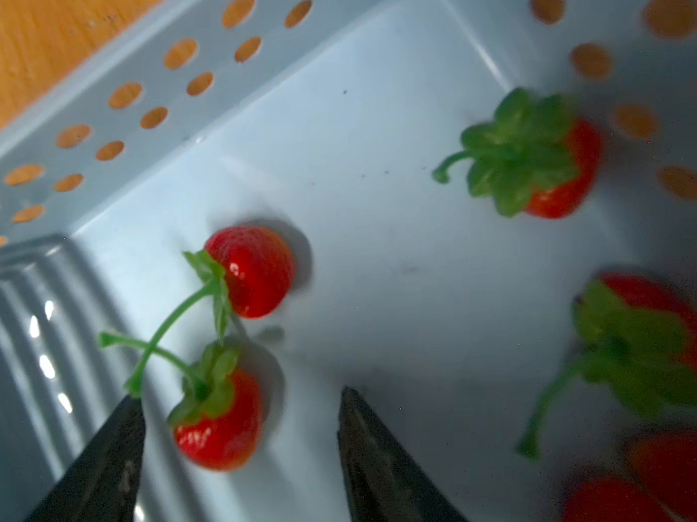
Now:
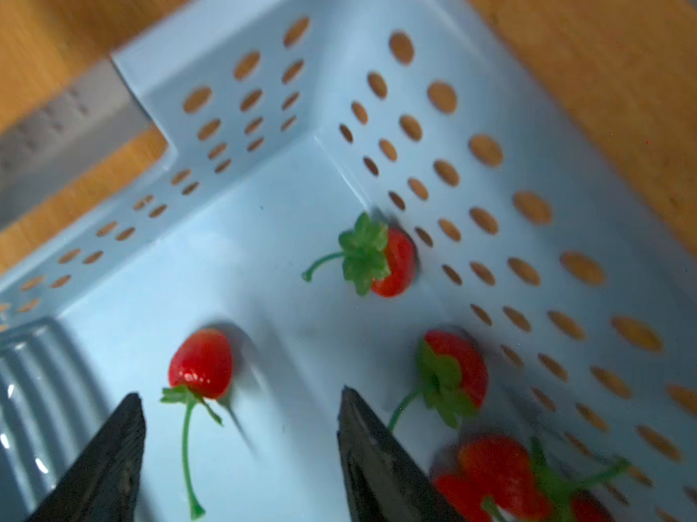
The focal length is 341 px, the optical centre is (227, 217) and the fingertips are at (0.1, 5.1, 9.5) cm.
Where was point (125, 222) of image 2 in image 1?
[153, 92]
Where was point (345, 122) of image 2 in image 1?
out of view
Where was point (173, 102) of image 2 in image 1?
out of view
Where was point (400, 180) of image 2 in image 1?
[621, 12]
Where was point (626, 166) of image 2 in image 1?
out of view
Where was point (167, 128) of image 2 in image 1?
out of view
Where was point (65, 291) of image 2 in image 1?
[78, 200]
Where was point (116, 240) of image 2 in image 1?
[141, 127]
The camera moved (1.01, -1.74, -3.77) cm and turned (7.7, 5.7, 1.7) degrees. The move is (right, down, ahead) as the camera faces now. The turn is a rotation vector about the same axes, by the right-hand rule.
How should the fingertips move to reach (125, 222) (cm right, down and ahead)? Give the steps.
Same point in image 1: (153, 92)
Lens distortion: small
Without the rotation = (153, 92) rotated by (-7.7, -5.7, -1.7) degrees = (117, 142)
Shift in y = 142 - 222 = -80 px
Pixels from centre = 142 - 217 = -75 px
Depth = (focal length × move down - pixels from centre × move ahead) / shift = (341 × (-1.74) - (-75) × (-3.77)) / (-80) = (-593.34 - 282.75) / (-80) = -876.09 / (-80) = 11.0 cm
Right of the camera = (x - centre x) × depth / focal length = (125 - 227) × 11.0 / 341 = -3.3 cm
Down from the camera = (y - centre y) × depth / focal length = (222 - 217) × 11.0 / 341 = 0.2 cm
Offset = (right, down, depth) - fingertips = (-3.3, 0.2, 11.0) - (0.1, 5.1, 9.5) = (-3.4, -4.9, 1.5) cm
Between the fingers? no
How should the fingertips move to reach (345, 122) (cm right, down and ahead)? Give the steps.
Same point in image 1: out of view, so can't triangulate
Estimated depth ≈ 12.3 cm
Right of the camera ≈ 4.2 cm
Down from the camera ≈ -3.2 cm
Offset = (right, down, depth) - fingertips = (4.2, -3.2, 12.3) - (0.1, 5.1, 9.5) = (4.1, -8.3, 2.8) cm
Between the fingers? no
